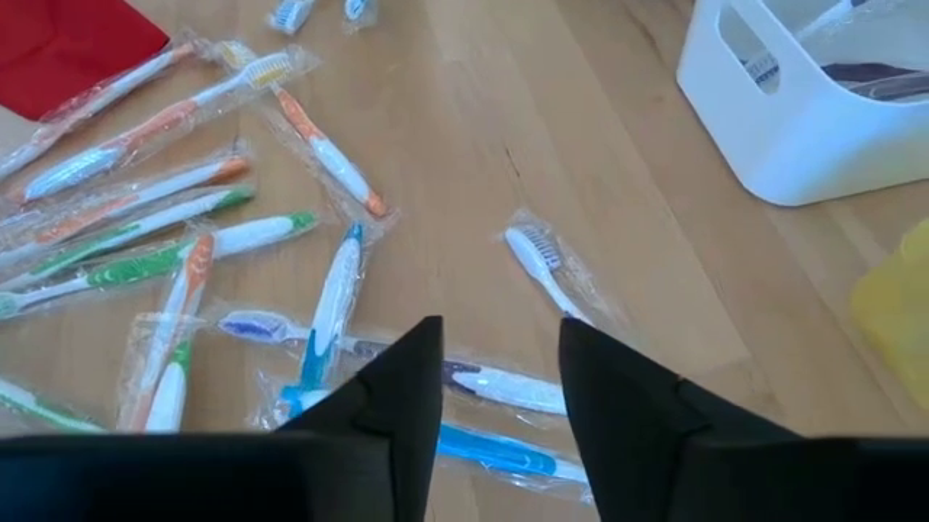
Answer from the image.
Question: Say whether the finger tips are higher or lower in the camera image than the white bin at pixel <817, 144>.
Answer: In the camera image, the finger tips appear lower than the white bin at pixel <817, 144>.

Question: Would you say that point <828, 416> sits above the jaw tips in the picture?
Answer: No.

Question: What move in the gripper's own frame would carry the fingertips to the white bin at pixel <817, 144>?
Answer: I'd say 149 mm right, 30 mm up and 119 mm forward.

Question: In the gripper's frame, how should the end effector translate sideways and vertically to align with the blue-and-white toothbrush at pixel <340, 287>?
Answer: The sideways and vertical offset from the gripper's axis to the blue-and-white toothbrush at pixel <340, 287> is 70 mm left and 38 mm down.

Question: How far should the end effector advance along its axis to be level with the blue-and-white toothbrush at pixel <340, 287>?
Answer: Something like 114 mm.

